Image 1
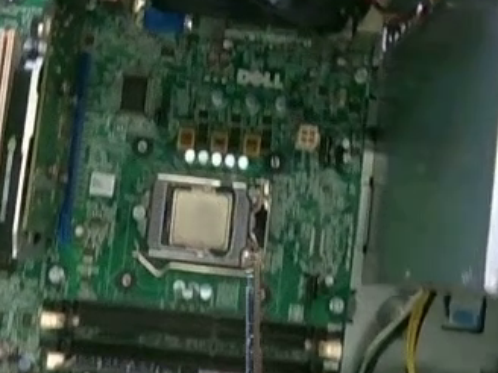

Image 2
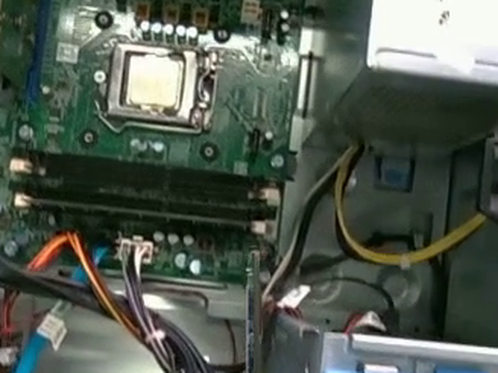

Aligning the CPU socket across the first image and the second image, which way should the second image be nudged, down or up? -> down
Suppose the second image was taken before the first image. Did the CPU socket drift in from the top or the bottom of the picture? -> the top
